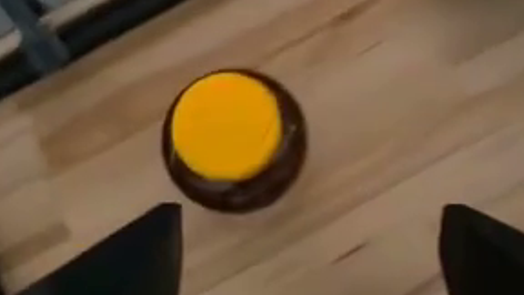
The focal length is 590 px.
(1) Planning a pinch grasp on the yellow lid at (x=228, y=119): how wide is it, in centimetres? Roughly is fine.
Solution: 5 centimetres, roughly.
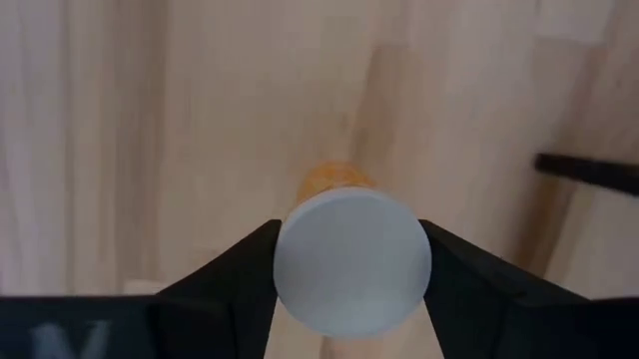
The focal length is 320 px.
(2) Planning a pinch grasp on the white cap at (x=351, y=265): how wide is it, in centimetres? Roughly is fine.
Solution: 4 centimetres, roughly.
